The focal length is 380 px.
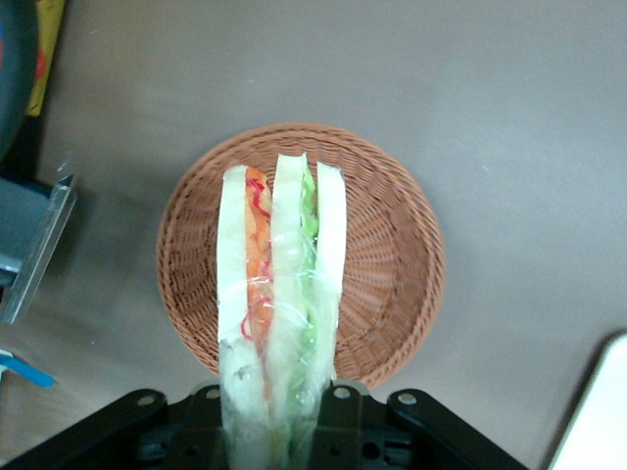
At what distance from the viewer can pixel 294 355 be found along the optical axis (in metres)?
0.12

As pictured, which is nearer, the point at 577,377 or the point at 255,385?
the point at 255,385

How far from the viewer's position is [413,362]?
1.469 feet

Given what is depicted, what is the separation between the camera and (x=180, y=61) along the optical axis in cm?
41.1

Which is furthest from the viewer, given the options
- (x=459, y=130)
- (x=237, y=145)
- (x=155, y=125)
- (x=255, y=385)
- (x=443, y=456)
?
(x=155, y=125)

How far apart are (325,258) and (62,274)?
46.2 centimetres

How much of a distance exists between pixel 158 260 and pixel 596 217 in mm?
465

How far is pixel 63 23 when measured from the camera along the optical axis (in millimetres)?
415

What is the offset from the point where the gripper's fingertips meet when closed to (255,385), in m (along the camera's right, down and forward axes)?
(-0.006, -0.008, -0.049)

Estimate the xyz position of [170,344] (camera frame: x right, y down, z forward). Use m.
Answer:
(-0.182, 0.130, 0.474)

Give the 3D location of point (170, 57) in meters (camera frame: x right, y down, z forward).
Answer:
(-0.158, -0.199, 0.411)

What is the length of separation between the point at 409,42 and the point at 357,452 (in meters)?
0.40

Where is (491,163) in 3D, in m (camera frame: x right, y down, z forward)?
(0.185, -0.082, 0.400)

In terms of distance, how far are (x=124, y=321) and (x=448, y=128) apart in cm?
44.4

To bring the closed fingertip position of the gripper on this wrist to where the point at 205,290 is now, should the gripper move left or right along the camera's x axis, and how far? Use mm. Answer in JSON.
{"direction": "left", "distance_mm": 115}

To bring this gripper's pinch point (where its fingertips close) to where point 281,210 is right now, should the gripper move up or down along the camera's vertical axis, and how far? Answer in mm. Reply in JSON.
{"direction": "up", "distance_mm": 64}

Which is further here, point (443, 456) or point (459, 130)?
point (459, 130)

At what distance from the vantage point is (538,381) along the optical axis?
0.44 meters

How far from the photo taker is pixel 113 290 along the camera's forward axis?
468 mm

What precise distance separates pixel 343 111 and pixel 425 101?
8.6 centimetres

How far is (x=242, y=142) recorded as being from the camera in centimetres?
37.1

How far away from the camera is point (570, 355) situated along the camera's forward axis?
429mm

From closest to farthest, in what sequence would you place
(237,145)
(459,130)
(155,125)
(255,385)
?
(255,385), (237,145), (459,130), (155,125)

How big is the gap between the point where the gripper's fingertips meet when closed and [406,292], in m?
0.26

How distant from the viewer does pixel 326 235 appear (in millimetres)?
142

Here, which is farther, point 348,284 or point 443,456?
point 348,284

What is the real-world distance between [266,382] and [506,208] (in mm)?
373
